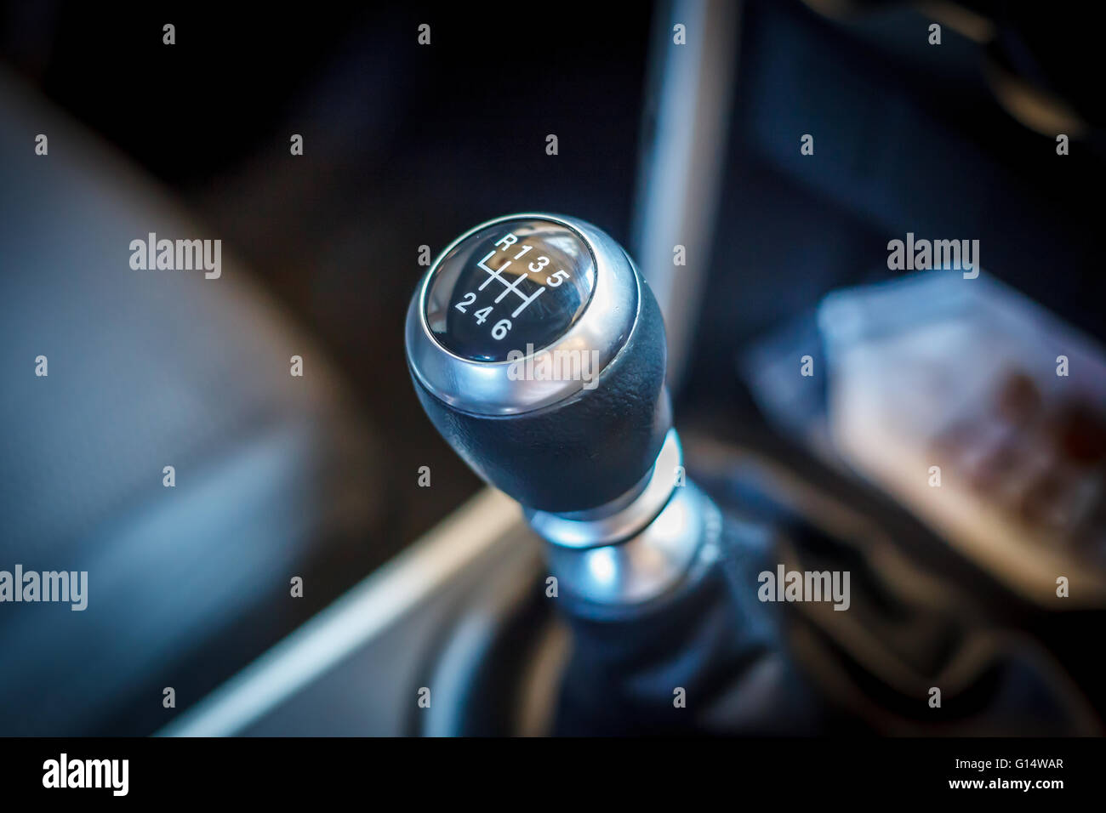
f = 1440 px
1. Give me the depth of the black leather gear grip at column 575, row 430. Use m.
about 0.298 m
